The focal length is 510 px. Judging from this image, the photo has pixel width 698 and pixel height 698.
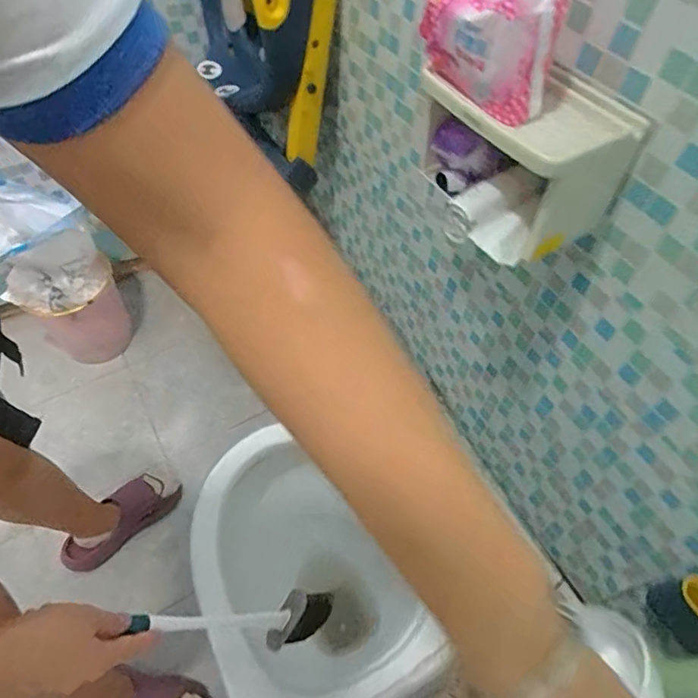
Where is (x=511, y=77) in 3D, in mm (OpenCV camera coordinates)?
(156, -260, 486)

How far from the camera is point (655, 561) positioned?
2.548 feet

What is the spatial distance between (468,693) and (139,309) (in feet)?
4.580

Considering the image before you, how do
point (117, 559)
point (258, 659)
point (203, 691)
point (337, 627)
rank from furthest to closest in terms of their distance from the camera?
point (117, 559)
point (203, 691)
point (337, 627)
point (258, 659)

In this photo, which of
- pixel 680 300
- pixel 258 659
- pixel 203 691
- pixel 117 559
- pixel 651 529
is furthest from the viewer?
pixel 117 559

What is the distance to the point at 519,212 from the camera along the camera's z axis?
1.919 ft

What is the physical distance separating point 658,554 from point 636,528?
0.056m

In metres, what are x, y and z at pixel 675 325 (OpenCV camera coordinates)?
(0.366, -0.026, 0.570)

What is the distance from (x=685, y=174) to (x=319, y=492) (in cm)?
71.7

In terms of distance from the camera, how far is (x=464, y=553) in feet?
0.636

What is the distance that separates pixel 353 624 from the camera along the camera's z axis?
84.6cm

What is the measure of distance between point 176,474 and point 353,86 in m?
0.920

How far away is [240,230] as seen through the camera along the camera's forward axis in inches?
8.30

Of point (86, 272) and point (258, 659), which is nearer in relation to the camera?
point (258, 659)

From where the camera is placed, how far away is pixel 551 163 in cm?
47.1

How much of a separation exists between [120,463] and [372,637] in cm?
71.2

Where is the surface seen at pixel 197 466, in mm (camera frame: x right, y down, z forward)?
(-359, 278, 1208)

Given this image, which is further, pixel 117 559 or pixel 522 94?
pixel 117 559

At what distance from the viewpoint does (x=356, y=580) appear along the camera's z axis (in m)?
0.881

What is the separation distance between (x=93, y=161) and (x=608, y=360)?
2.156ft

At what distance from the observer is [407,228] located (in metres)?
1.002

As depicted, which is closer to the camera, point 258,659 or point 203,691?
point 258,659

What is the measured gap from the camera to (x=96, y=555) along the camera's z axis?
105.7cm
